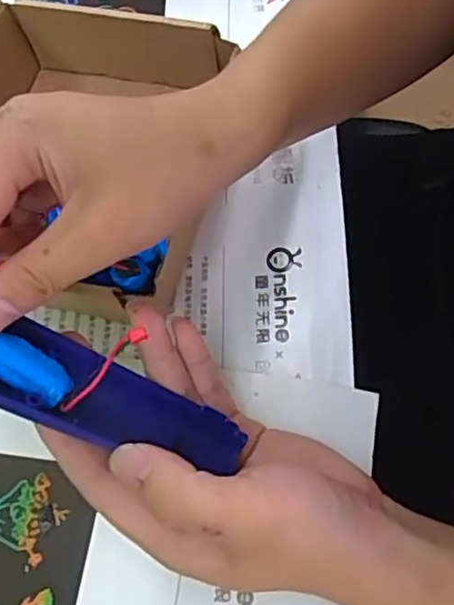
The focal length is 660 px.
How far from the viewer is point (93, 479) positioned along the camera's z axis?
0.263 metres

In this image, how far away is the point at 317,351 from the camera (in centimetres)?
33.7

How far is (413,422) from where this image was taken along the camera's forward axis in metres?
0.449

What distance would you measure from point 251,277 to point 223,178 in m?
0.108

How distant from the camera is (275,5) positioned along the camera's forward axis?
1.382ft

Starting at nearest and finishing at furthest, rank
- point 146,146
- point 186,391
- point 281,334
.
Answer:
point 146,146
point 186,391
point 281,334

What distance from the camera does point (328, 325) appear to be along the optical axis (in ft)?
1.120

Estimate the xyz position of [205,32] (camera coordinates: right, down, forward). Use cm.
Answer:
(-1.2, -15.0, 35.3)

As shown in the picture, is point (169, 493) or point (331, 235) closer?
point (169, 493)

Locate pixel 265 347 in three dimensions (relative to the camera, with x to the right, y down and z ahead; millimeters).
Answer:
(20, 22, 340)

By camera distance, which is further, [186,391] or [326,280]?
[326,280]

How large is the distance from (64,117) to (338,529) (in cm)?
17.7

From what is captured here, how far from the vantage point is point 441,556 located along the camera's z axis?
0.896 feet

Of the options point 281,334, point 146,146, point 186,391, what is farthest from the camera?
point 281,334

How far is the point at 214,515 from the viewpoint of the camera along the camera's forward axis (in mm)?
236

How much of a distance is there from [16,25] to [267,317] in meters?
0.236

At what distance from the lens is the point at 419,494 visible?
438 mm

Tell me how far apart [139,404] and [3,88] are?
256 millimetres

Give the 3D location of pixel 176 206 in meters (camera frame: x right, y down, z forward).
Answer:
(-0.019, -0.036, 0.244)

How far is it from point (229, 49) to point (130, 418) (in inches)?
8.37

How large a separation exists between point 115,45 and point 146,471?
10.15 inches

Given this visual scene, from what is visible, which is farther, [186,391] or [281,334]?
[281,334]

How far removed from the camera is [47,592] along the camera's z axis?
0.311 metres
